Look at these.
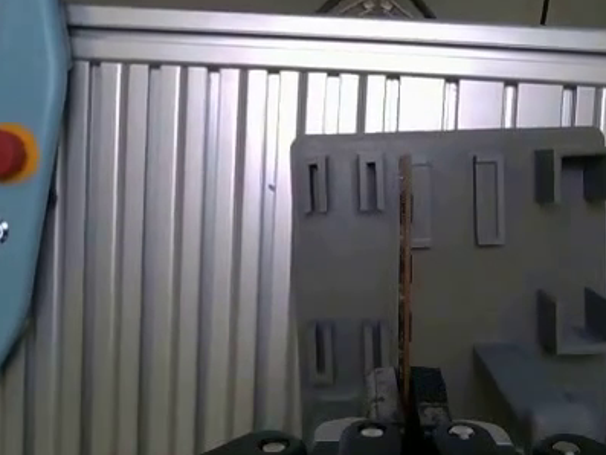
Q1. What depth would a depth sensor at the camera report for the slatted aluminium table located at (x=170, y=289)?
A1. Roughly 41.5 cm from the viewpoint.

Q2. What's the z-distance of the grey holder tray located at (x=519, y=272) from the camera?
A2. The depth is 38.8 cm.

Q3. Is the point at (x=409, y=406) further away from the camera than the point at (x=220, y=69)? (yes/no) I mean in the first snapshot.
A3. no

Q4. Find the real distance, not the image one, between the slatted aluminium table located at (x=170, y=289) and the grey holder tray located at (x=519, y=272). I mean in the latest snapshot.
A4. ~23.3 cm

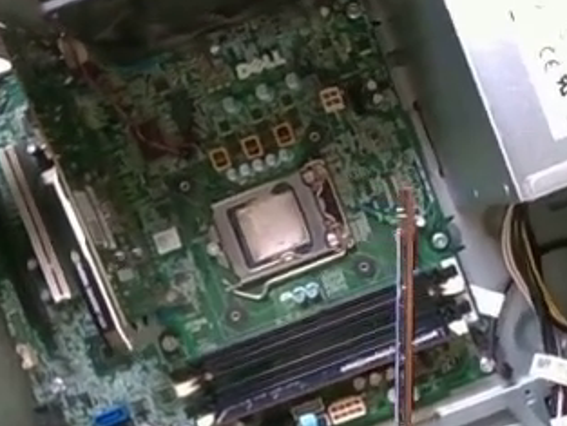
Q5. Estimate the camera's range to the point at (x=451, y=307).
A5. Its depth is about 36.8 cm.

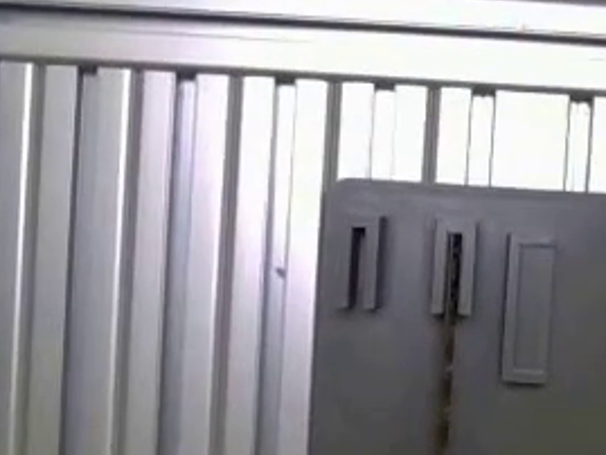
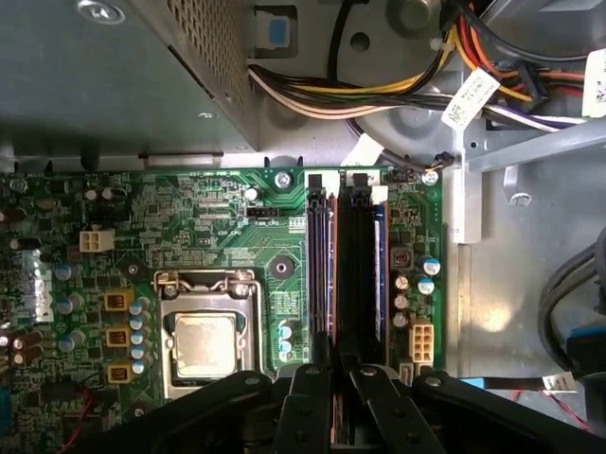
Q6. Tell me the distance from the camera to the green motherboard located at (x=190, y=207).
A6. 18.6 cm from the camera.

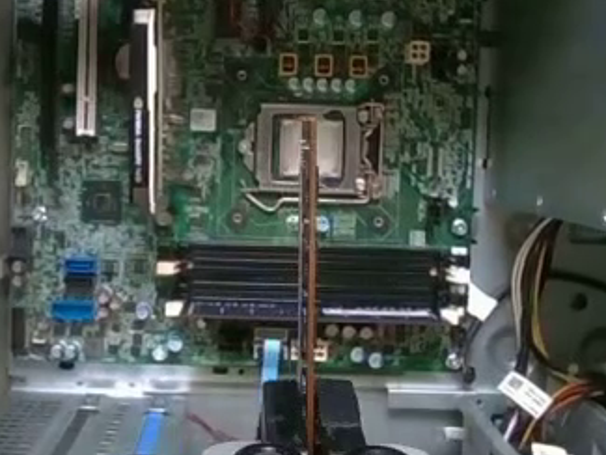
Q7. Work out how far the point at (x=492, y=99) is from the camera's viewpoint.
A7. Roughly 39.7 cm from the viewpoint.

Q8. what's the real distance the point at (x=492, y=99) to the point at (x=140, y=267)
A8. My estimate is 20.8 cm.

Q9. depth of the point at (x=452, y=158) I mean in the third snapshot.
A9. I'd say 35.3 cm.

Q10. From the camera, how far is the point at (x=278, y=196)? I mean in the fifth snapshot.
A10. It's 39.1 cm away.

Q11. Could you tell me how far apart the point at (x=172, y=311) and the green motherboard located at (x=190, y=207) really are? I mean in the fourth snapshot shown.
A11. About 5.2 cm.

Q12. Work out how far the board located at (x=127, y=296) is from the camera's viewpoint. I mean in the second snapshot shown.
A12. 34.0 cm.

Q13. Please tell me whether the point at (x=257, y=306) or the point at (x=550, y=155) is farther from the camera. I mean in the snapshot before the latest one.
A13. The point at (x=257, y=306) lies farther out.

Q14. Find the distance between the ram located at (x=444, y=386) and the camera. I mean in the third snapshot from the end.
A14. That's 34.3 cm.

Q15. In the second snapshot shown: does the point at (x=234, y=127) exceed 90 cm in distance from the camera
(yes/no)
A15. no

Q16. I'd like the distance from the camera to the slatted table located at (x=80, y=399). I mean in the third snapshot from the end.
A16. It's about 37.6 cm away.

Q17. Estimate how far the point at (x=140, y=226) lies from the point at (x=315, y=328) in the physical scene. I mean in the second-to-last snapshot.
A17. approx 10.0 cm

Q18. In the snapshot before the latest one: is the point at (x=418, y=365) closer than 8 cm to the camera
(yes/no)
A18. no

